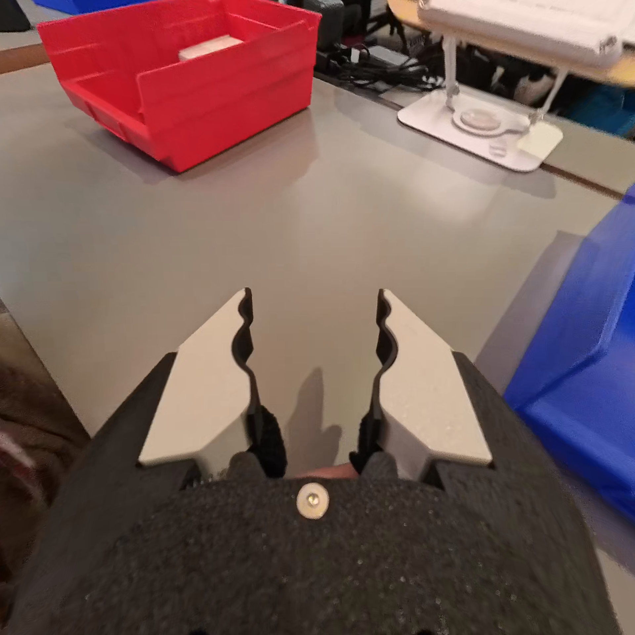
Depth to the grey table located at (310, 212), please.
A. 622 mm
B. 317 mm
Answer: B.
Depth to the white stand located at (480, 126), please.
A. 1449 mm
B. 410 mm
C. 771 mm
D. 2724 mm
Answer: B.
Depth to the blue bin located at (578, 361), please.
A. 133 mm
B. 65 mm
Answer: A.
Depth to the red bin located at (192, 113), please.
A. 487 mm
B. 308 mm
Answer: B.
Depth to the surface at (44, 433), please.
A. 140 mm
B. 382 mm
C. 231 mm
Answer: C.
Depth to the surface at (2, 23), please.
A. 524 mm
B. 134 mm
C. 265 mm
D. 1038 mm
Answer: A.
